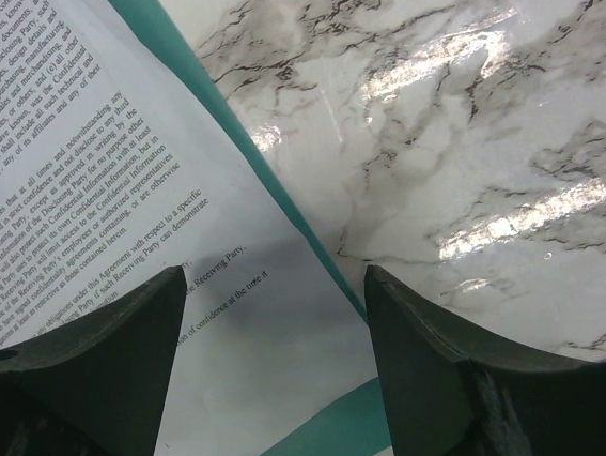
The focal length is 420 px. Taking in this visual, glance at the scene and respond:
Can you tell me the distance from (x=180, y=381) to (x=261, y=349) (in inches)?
1.55

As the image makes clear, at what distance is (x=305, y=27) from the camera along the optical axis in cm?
14.3

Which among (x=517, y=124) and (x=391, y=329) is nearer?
(x=391, y=329)

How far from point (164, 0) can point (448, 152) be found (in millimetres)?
115

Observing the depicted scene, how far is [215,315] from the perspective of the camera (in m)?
0.17

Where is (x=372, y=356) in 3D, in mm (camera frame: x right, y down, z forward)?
(26, 49, 162)

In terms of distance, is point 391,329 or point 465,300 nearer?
point 391,329

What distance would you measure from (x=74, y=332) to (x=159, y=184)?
83 millimetres

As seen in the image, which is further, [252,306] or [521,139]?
[252,306]

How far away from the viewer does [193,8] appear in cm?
14.8

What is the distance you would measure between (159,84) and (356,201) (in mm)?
85

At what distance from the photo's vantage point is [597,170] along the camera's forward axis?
13.8 cm

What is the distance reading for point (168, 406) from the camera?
0.584ft

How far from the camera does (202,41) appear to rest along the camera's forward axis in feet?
0.49

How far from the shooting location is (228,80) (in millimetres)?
151

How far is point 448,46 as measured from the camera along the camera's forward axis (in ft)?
0.45

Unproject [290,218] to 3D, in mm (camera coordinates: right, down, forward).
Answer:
(-5, -3, 156)

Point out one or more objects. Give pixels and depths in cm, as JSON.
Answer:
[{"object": "folder", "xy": [320, 446], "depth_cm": 17.2}]
